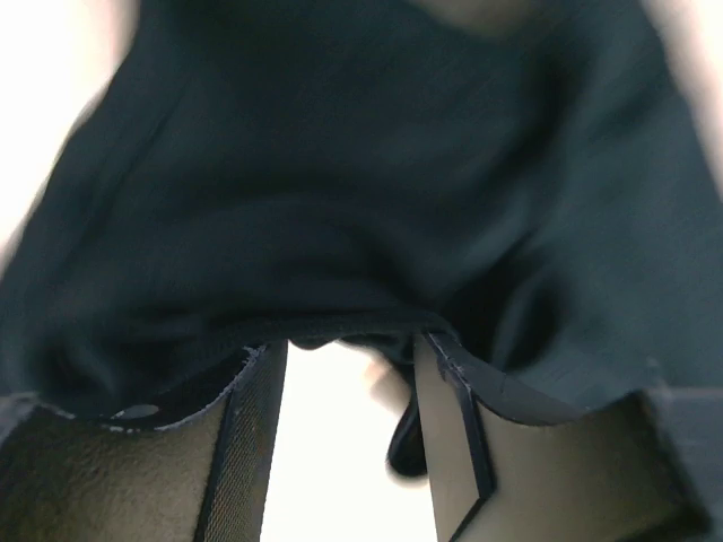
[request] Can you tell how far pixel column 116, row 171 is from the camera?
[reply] About 11.4 centimeters
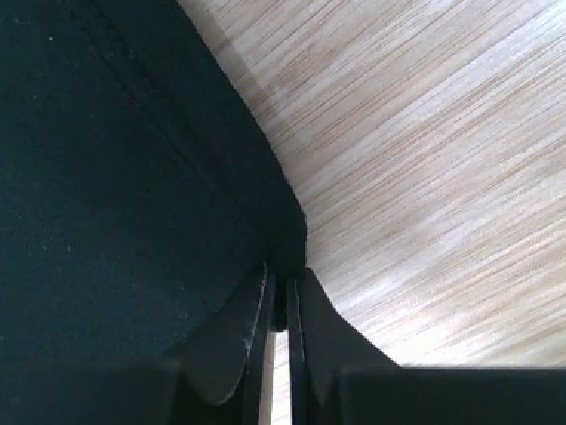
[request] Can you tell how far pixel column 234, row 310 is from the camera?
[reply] About 10.9 centimeters
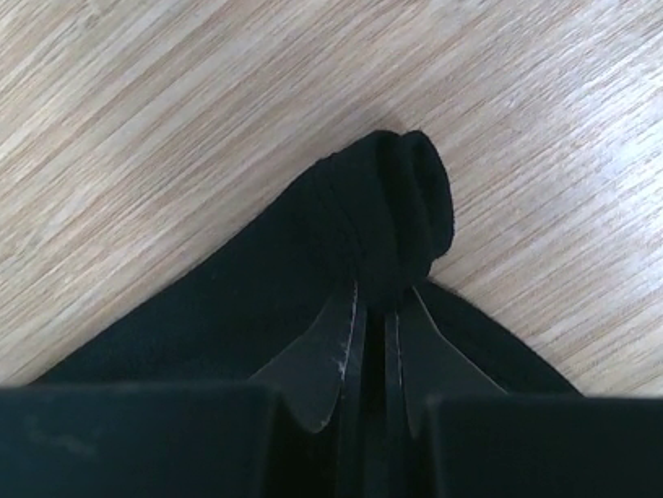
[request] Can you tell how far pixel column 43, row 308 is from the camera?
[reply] About 18.4 centimeters
